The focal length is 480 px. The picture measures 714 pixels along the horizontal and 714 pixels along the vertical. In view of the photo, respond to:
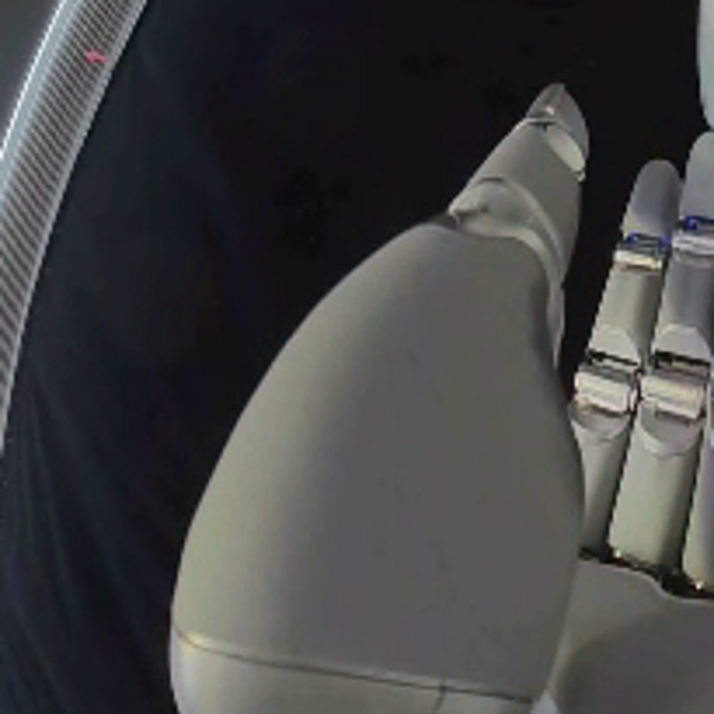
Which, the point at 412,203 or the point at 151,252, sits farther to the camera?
the point at 151,252

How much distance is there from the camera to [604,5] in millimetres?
548

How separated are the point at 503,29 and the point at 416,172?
226mm

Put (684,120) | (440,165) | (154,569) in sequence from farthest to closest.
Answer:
(154,569)
(440,165)
(684,120)

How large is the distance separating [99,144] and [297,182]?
76.2cm

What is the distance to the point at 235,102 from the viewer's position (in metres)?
0.91

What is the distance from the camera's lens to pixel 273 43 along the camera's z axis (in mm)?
882

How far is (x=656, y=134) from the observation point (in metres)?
0.50

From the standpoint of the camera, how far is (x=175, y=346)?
0.91 meters

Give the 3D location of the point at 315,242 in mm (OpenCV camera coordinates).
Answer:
(-69, -144, 763)

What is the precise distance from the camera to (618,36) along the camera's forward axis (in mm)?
535

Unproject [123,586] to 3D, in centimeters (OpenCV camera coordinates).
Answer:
(-49.5, 37.5, 92.7)

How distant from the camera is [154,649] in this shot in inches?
34.19

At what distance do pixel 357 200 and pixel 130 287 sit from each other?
0.57m

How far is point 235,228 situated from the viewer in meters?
0.86

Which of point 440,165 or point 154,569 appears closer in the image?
point 440,165

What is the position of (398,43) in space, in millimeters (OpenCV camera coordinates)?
(51, -413, 724)

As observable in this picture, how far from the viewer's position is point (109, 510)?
0.97m

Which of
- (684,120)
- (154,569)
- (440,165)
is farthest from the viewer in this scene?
(154,569)

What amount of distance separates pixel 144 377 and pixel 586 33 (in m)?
0.94

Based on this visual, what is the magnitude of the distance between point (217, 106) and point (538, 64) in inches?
25.83

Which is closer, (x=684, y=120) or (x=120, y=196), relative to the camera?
(x=684, y=120)

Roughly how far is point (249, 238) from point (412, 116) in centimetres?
33.5
